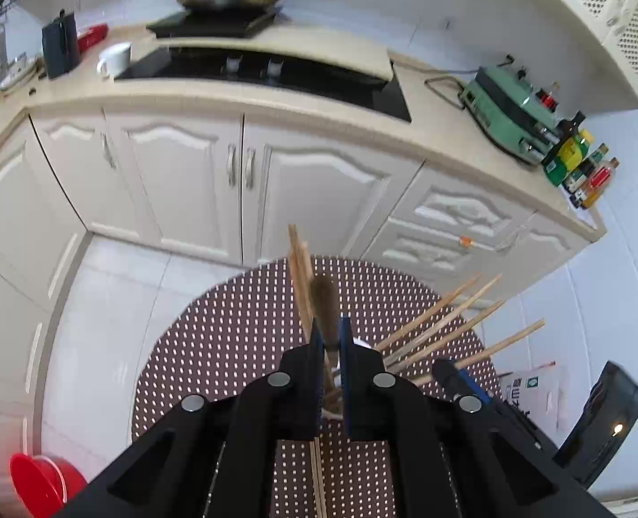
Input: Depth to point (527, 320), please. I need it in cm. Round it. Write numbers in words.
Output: ninety-four centimetres
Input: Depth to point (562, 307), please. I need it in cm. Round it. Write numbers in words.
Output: seventy-six centimetres
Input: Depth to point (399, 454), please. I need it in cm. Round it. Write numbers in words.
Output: five centimetres
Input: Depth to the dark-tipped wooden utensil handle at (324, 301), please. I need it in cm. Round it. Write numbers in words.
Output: thirteen centimetres
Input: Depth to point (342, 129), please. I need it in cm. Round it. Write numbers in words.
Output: fifty centimetres
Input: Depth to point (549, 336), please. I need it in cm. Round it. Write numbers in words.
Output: seventy-nine centimetres
